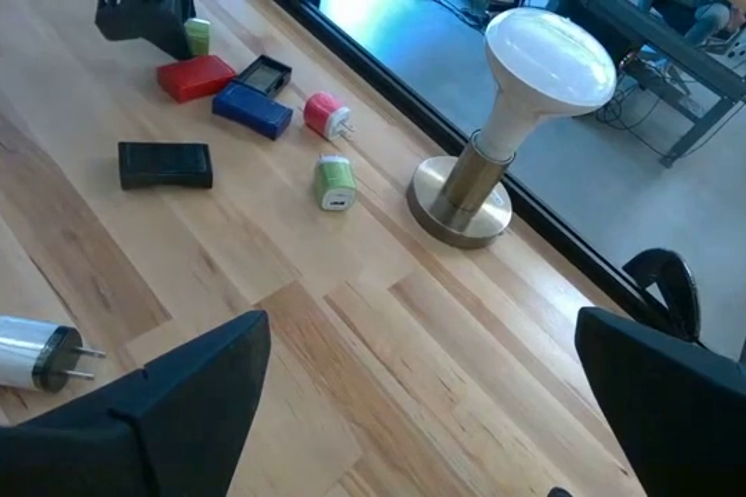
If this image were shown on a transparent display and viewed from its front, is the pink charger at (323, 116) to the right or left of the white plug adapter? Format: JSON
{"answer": "right"}
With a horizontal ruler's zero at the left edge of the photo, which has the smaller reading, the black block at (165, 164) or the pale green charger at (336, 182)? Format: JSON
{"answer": "the black block"}
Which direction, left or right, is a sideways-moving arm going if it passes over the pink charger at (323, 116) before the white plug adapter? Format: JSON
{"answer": "left"}
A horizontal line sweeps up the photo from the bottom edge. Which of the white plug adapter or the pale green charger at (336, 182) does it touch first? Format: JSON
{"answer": "the white plug adapter"}
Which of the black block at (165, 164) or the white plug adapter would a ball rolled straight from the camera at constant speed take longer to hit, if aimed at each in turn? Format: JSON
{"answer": "the black block"}
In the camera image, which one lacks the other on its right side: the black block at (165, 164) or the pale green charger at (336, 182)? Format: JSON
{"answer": "the pale green charger"}
